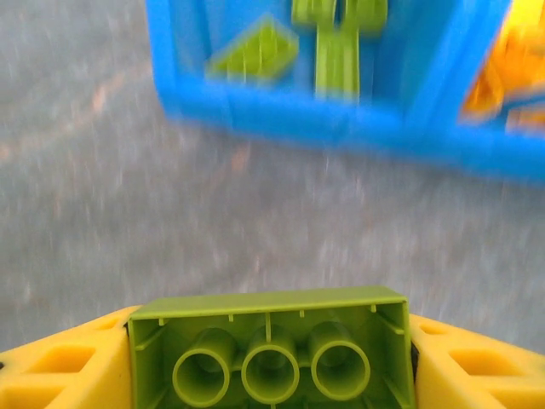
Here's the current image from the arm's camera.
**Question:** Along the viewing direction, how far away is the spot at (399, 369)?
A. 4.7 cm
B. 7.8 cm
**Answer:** B. 7.8 cm

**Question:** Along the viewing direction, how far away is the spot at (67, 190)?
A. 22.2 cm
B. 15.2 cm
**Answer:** A. 22.2 cm

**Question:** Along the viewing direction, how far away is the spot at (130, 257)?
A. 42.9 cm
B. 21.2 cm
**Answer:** B. 21.2 cm

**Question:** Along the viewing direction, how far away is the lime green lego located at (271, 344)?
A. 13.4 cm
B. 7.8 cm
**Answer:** B. 7.8 cm

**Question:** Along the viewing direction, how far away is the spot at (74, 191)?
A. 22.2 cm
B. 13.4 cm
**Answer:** A. 22.2 cm

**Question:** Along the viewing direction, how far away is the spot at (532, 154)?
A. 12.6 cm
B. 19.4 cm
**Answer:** B. 19.4 cm

